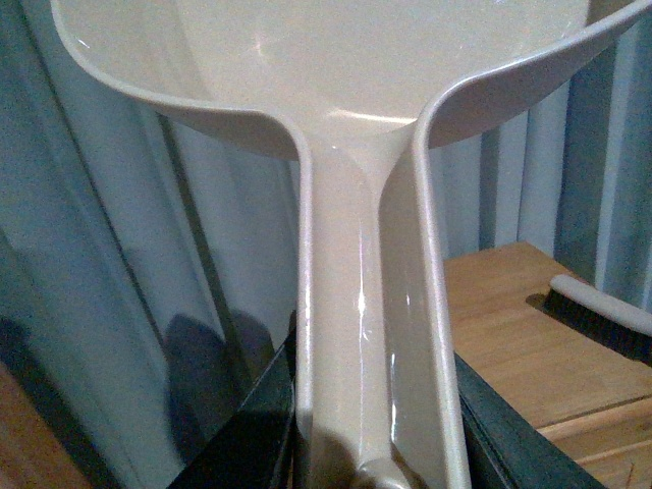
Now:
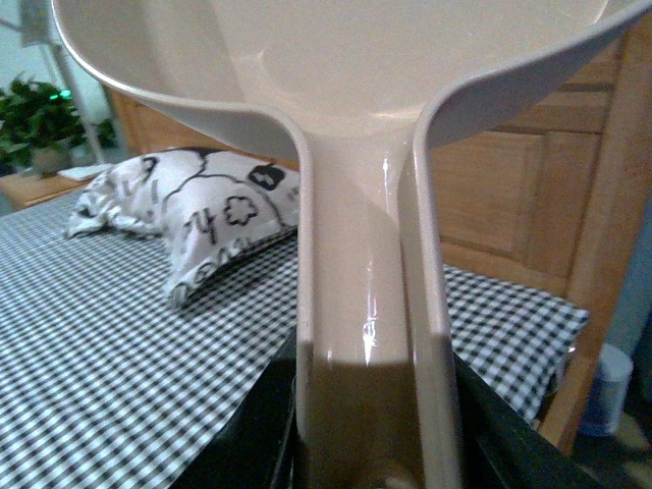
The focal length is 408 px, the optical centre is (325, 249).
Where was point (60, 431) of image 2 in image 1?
out of view
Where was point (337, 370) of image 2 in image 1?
moved
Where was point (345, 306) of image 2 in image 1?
moved
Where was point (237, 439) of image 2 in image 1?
on the gripper
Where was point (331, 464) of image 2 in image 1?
on the gripper
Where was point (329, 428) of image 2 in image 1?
on the gripper
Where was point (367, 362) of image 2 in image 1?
moved
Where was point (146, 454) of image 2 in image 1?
out of view
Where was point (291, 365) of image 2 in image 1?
on the gripper
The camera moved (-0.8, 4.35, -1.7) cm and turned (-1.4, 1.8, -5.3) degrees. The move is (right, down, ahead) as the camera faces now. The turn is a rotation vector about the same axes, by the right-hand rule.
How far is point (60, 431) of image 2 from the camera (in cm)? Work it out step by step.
Match in image 1: out of view, so can't triangulate
Depth ≈ 46.4 cm
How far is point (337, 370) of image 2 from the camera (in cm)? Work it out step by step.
Match in image 1: it moved, so can't triangulate
Depth ≈ 8.0 cm
